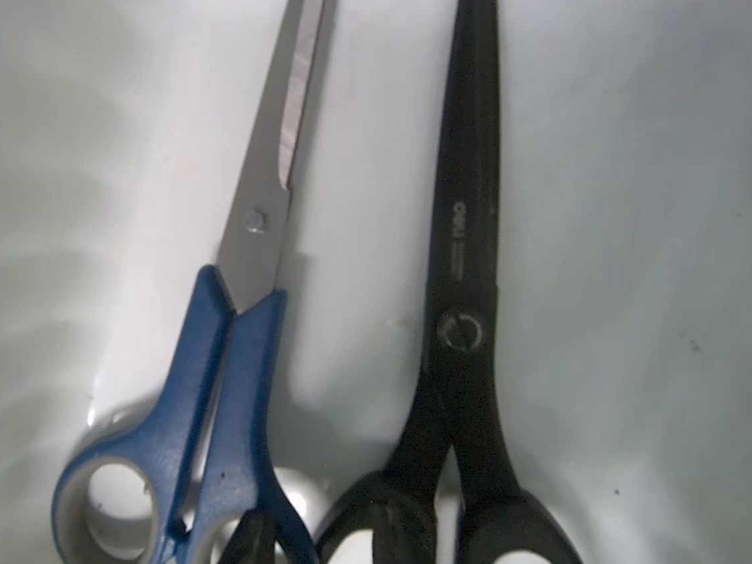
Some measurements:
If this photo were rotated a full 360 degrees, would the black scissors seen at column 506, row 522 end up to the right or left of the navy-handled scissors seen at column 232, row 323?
Right
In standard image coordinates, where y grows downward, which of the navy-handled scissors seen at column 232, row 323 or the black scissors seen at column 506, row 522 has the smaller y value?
The navy-handled scissors
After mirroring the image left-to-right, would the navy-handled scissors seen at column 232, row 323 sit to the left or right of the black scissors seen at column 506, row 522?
Right
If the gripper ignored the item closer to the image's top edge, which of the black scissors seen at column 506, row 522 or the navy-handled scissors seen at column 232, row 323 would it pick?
The black scissors
